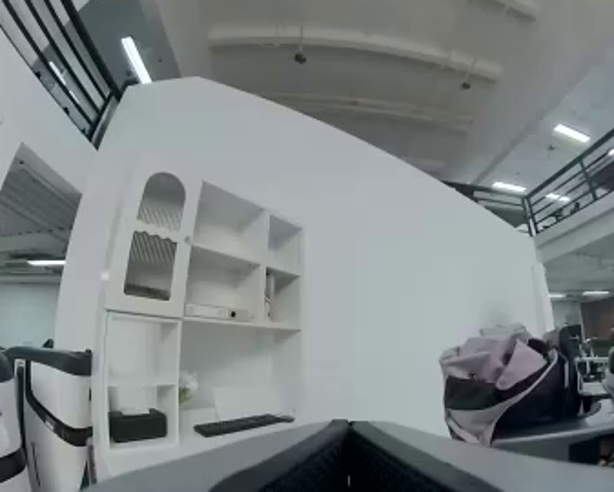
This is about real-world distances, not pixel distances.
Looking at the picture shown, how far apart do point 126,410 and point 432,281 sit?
73.75 inches

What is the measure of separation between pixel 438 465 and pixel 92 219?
8.482ft

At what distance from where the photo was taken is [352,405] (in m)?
1.36

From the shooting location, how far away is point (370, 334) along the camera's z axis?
61.00 inches

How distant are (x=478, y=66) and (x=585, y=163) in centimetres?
247.9

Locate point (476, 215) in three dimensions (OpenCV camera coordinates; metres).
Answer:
(1.405, -0.291, 2.060)

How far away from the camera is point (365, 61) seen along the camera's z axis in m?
4.38

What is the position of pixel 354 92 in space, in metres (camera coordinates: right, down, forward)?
(0.826, -2.935, 4.925)

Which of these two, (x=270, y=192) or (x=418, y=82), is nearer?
(x=270, y=192)

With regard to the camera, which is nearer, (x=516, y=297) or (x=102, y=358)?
(x=102, y=358)

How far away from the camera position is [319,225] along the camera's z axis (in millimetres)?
1855

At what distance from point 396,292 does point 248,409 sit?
1.14m

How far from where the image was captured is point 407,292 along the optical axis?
5.570 ft

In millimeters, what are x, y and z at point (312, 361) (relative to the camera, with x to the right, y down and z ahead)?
(21, 643, 1439)

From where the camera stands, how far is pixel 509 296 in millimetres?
1773

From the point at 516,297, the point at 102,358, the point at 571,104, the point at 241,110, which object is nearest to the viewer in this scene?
the point at 102,358

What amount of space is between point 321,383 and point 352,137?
195.8 cm

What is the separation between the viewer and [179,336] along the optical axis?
1.03 metres

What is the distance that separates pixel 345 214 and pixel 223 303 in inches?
39.65

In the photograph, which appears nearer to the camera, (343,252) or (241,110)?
(343,252)

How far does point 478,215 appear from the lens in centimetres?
206.3

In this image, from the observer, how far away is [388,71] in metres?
4.48

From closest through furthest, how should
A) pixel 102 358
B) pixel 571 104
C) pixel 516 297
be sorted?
pixel 102 358
pixel 516 297
pixel 571 104
